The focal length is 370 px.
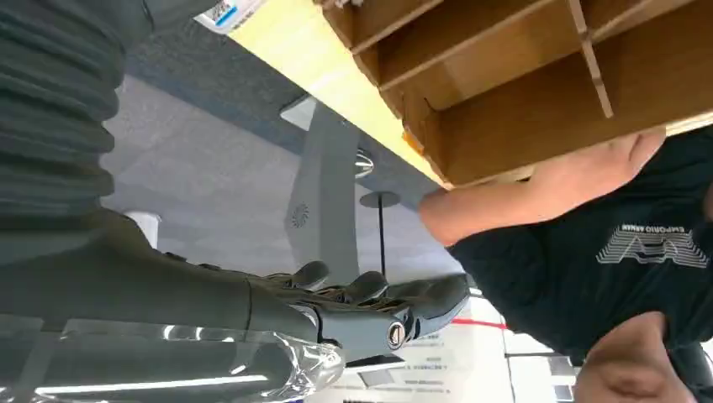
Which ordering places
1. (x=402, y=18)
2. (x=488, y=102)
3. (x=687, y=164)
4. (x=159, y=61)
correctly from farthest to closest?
(x=159, y=61) > (x=687, y=164) > (x=488, y=102) > (x=402, y=18)

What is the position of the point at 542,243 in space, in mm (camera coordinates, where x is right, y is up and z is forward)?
(358, -74, 700)

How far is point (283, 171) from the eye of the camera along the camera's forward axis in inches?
89.15

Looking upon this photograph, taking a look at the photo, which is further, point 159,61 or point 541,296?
point 159,61

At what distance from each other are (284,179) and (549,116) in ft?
7.351

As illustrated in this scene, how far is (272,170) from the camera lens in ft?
7.353

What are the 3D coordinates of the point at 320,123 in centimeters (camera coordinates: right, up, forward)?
(-15.1, 33.5, 150.9)

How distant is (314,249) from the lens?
4.236 feet

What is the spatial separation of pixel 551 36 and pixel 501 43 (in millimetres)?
27

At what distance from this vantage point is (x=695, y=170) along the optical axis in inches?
26.12

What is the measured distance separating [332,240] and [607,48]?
1.180 meters

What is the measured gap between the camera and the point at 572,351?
688 mm

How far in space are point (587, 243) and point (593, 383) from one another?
9.67 inches

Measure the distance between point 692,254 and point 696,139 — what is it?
0.216 meters

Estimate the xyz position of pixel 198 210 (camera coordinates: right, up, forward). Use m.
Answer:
(-1.223, -0.044, 2.803)

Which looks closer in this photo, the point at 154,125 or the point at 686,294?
the point at 686,294

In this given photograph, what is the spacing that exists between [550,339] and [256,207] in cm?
242.5

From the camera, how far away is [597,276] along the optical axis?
674mm

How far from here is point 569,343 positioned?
2.232 ft

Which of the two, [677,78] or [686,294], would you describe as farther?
[686,294]

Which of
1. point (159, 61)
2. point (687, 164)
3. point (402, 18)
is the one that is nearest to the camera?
point (402, 18)

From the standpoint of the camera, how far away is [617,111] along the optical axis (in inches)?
7.38

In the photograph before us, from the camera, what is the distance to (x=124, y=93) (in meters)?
1.489
